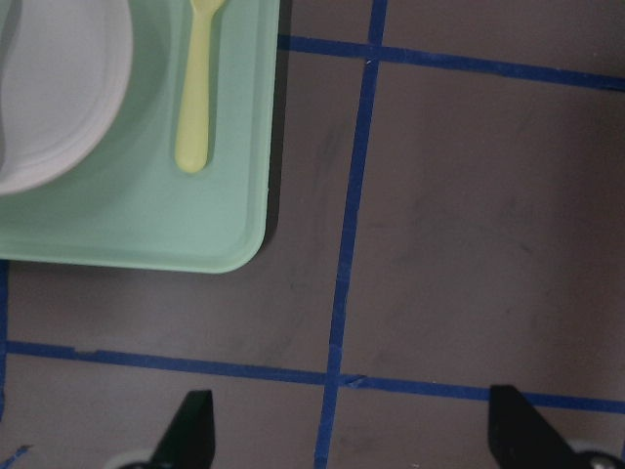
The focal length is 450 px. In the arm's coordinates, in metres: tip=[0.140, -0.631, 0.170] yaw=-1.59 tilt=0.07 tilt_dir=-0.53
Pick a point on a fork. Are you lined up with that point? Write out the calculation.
Fork: pixel (191, 139)
Spot straight below the gripper: (325, 306)
Offset right in the image: about -0.088 m
Offset up in the image: about 0.119 m
Image right, in the arm's axes = (cos(yaw), sin(yaw)) = (cos(-1.59), sin(-1.59)) = (-0.019, -1.000)
Image up, in the arm's axes = (-sin(yaw), cos(yaw)) = (1.000, -0.019)
Move = offset right * image right + offset up * image up = -0.088 * (-0.019, -1.000) + 0.119 * (1.000, -0.019) = (0.121, 0.086) m
Target = tip + move = (0.140, -0.631) + (0.121, 0.086) = (0.261, -0.545) m
Distance to move = sqrt(0.121^2 + 0.086^2) = 0.148 m
Lined up (within 0.02 m)? 0.148 >= 0.02, so no
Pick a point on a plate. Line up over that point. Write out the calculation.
Plate: pixel (68, 58)
Spot straight below the gripper: (325, 306)
Offset right in the image: about -0.168 m
Offset up in the image: about 0.175 m
Image right, in the arm's axes = (cos(yaw), sin(yaw)) = (cos(-1.59), sin(-1.59)) = (-0.019, -1.000)
Image up, in the arm's axes = (-sin(yaw), cos(yaw)) = (1.000, -0.019)
Move = offset right * image right + offset up * image up = -0.168 * (-0.019, -1.000) + 0.175 * (1.000, -0.019) = (0.178, 0.165) m
Target = tip + move = (0.140, -0.631) + (0.178, 0.165) = (0.318, -0.466) m
Distance to move = sqrt(0.178^2 + 0.165^2) = 0.243 m
Lined up already (within 0.02 m)? 0.243 >= 0.02, so no
